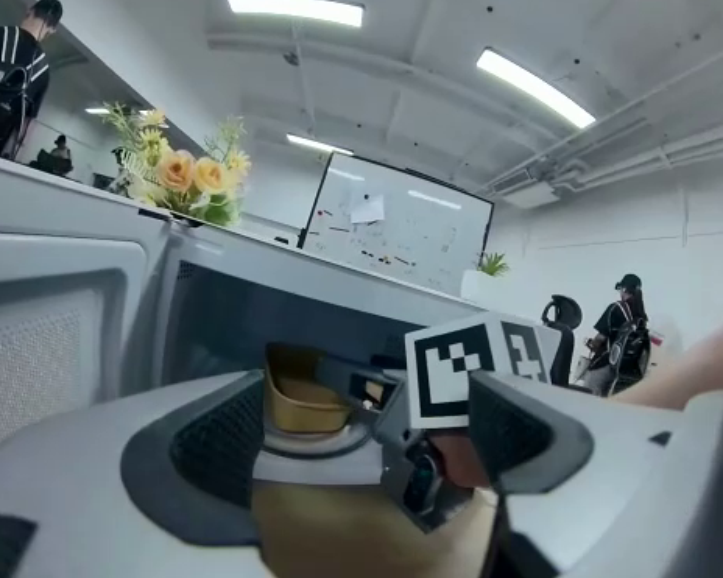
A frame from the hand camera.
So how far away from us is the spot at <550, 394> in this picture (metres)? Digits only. 0.054
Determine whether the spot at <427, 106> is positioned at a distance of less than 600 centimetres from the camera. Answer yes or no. yes
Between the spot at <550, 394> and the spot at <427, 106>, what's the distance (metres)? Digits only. 3.774
